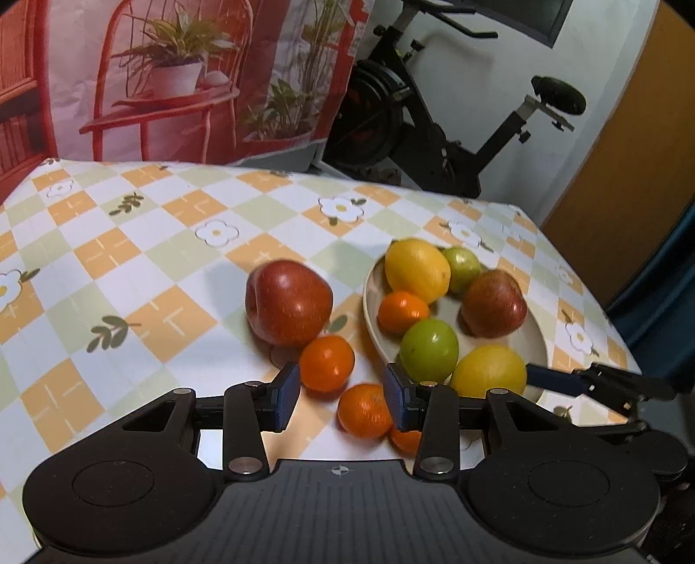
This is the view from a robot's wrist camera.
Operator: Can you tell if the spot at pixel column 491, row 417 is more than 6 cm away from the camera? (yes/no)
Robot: Yes
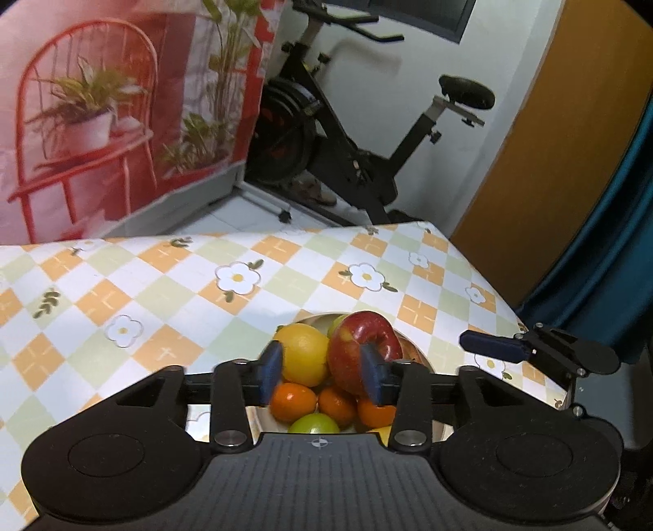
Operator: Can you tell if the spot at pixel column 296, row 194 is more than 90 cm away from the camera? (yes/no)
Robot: Yes
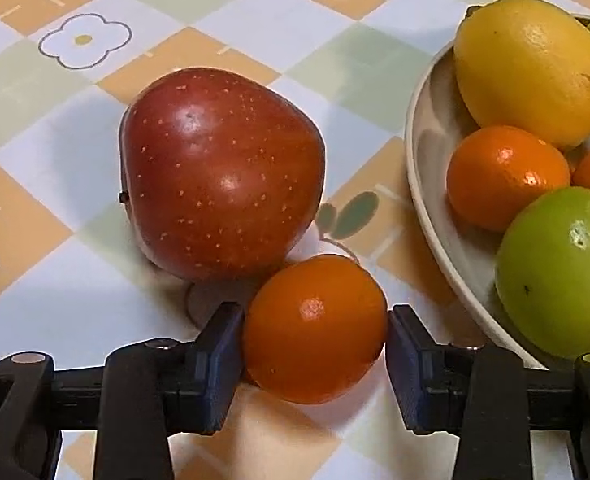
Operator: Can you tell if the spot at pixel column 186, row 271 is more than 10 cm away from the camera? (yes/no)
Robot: Yes
